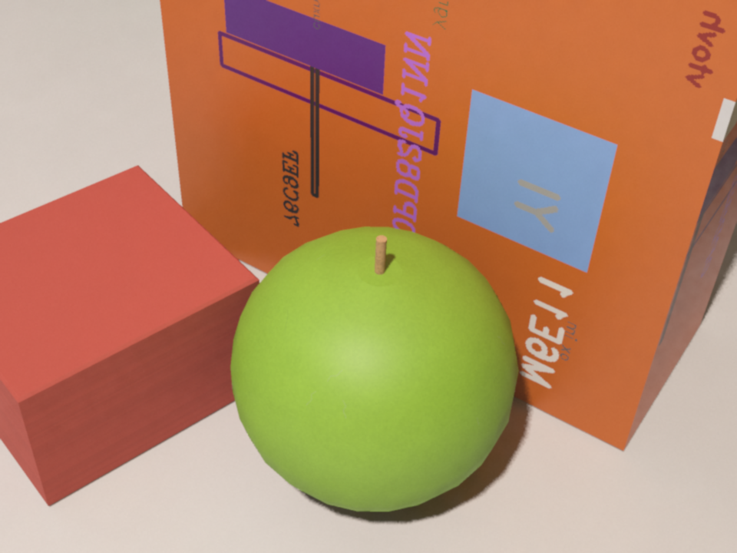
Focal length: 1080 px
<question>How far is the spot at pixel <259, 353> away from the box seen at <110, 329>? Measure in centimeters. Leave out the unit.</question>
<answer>4.3</answer>
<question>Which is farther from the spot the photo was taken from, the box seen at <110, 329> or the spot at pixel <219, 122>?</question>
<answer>spot at pixel <219, 122></answer>
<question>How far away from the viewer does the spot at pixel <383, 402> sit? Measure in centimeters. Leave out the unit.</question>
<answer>24.2</answer>
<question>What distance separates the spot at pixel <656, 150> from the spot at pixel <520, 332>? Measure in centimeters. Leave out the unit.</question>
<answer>7.7</answer>
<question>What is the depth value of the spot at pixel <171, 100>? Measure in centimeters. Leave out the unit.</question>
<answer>32.7</answer>
